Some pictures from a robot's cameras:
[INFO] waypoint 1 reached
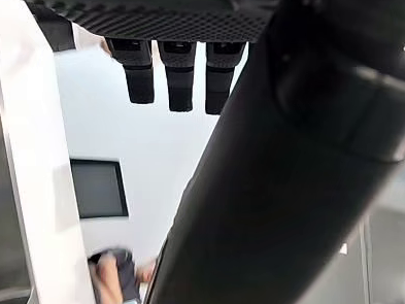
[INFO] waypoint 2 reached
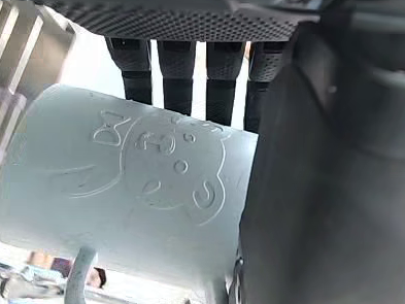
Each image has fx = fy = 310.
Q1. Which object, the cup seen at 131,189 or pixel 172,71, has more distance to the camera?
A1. pixel 172,71

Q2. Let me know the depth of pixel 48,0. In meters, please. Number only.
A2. 0.060

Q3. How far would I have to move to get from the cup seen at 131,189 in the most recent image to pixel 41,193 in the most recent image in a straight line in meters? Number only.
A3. 0.030

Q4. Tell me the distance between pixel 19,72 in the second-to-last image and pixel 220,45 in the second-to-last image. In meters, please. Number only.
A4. 0.589

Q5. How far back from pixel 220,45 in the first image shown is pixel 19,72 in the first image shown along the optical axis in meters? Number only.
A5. 0.458

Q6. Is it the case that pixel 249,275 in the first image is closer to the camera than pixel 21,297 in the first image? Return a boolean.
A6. true

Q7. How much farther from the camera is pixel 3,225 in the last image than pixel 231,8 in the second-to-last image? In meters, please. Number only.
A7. 0.053

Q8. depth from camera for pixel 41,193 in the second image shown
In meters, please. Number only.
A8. 0.106

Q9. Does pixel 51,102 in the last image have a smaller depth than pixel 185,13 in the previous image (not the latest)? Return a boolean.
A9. false

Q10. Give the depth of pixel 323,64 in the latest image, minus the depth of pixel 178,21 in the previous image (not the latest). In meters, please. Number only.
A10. -0.029

